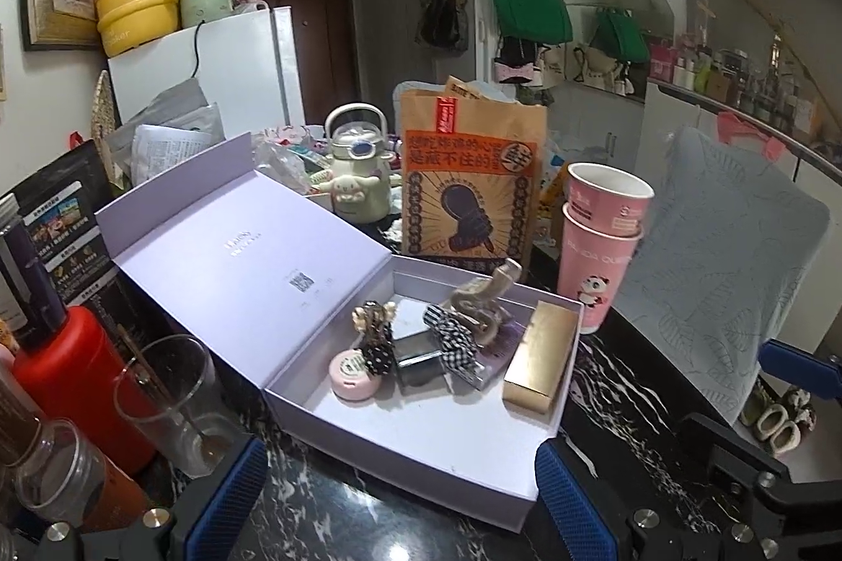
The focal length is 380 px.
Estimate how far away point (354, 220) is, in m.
0.596
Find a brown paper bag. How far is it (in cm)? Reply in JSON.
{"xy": [470, 194], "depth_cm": 38.5}
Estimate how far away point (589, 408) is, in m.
0.329
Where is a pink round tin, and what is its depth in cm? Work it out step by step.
Pixel: (353, 377)
Edge pixels: (334, 356), (368, 399)
Size in pixels = sqrt((368 - 334)^2 + (399 - 356)^2) = 55 px
True size: about 5.3 cm
Distance from the camera = focal length * true size / size in pixels = 380 * 5.3 / 55 = 36.6 cm
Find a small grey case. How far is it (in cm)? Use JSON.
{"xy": [420, 362], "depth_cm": 34.1}
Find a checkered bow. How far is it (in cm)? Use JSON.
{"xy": [451, 339], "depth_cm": 34.2}
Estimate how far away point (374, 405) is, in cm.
34.7
